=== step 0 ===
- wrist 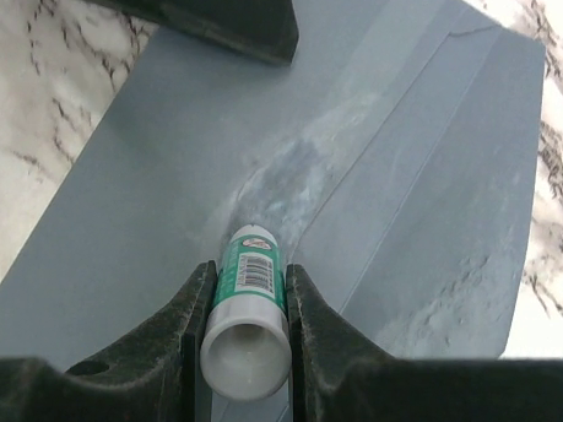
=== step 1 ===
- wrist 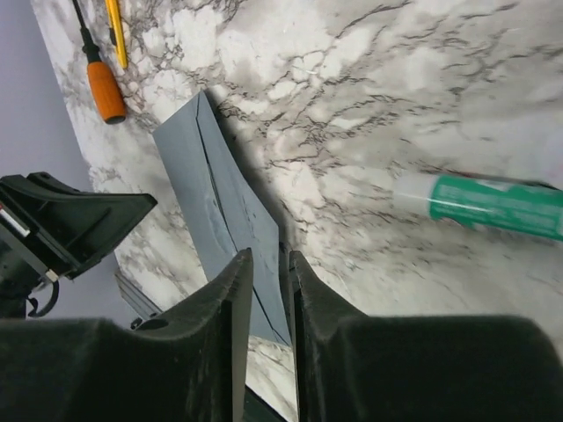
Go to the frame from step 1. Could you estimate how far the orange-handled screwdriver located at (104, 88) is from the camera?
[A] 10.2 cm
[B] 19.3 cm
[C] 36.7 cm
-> C
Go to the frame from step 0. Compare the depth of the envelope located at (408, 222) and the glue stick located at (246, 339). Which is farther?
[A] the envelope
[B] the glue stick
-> A
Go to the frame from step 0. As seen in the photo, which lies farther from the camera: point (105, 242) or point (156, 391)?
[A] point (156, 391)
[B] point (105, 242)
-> B
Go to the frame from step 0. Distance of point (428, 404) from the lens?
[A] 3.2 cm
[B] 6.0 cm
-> A
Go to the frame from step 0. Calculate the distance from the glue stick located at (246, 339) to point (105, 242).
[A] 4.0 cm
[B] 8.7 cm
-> B
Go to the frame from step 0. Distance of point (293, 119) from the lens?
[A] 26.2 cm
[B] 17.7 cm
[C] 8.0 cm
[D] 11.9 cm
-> B
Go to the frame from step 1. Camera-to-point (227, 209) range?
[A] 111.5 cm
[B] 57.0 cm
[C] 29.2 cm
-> C
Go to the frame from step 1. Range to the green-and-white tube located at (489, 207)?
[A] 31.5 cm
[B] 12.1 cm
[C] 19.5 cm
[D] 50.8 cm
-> B
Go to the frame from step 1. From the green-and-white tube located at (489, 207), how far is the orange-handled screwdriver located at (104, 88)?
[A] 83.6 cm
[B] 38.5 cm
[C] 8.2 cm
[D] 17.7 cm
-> B
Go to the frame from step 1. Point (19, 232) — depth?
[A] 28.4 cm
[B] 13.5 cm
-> A
